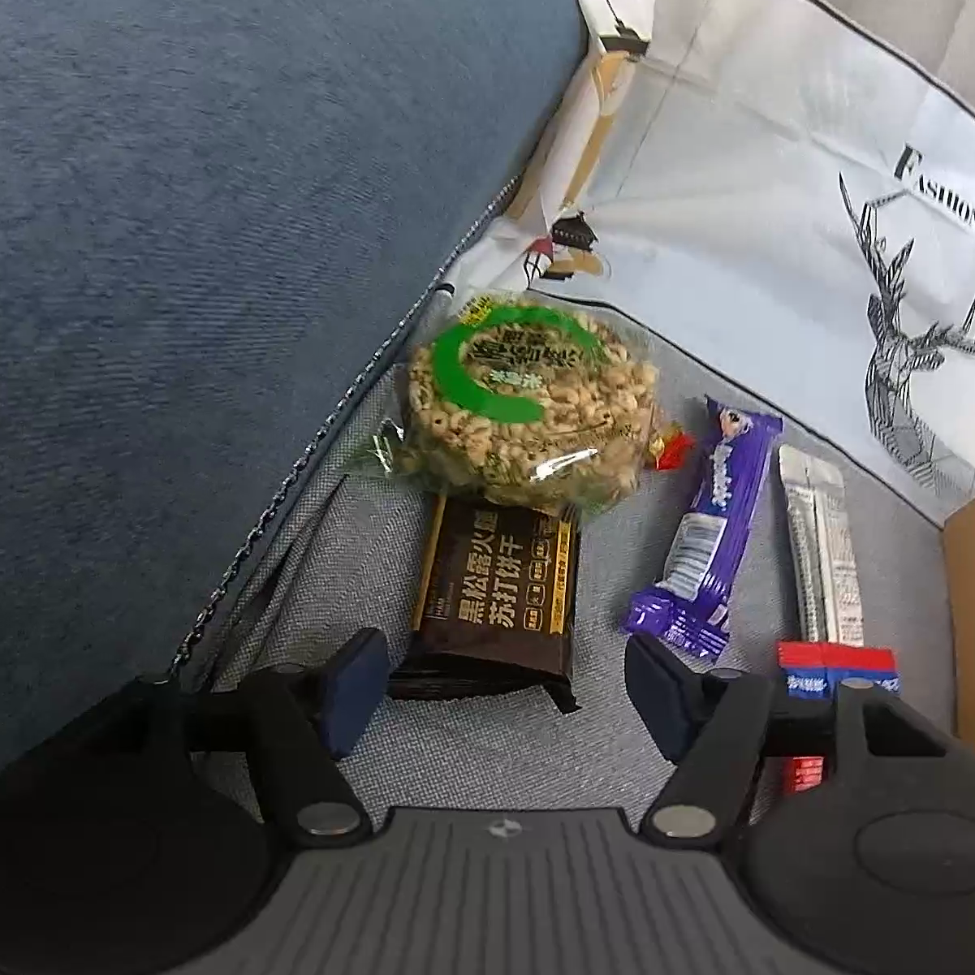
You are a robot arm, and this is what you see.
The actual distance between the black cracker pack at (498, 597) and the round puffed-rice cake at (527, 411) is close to 55 mm.
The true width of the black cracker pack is 45 mm.
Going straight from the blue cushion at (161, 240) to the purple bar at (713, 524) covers 187 mm.
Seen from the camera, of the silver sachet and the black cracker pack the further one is the silver sachet.
